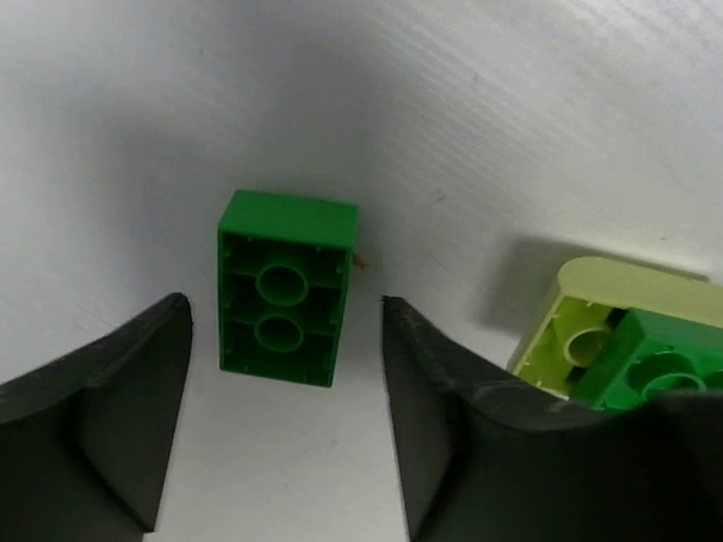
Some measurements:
Input: Please tell me the depth of the green cube at pixel (285, 247) as seen from the camera. Give it in metres. Leave out the unit.
Output: 0.133
